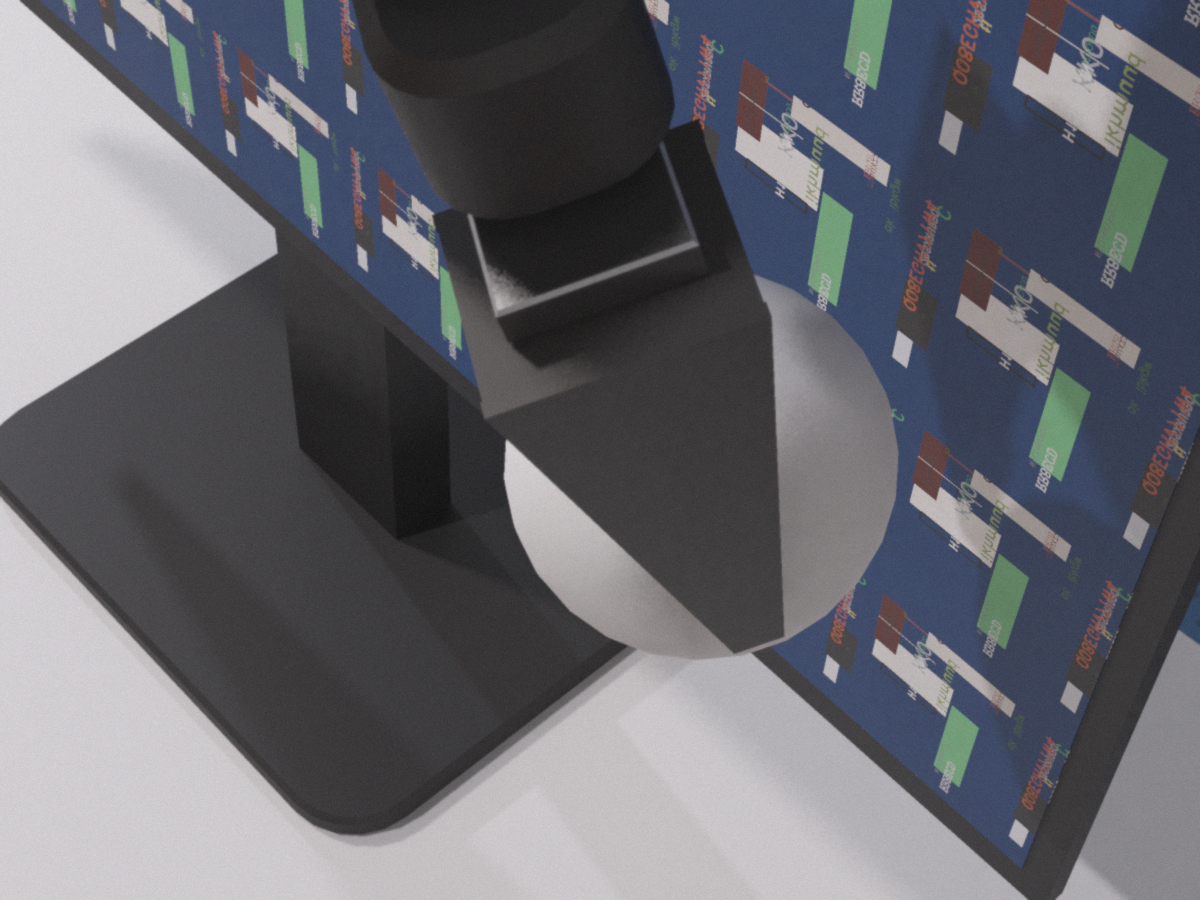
The depth of the point at (246, 323) exceeds that of the point at (438, 755) by 11.1 centimetres.
In this image, the point at (593, 649) is behind the monitor near (845, 189) by roughly 30.1 centimetres.
Between the point at (34, 323) and the point at (122, 19), the object deeper in the scene is the point at (34, 323).
From the lens, the point at (802, 720) is about 75.5 centimetres away.
The range from the camera to the point at (847, 653) is 56.0 centimetres.
Between the point at (847, 653) and the monitor near (845, 189), the distance is 14.8 centimetres.
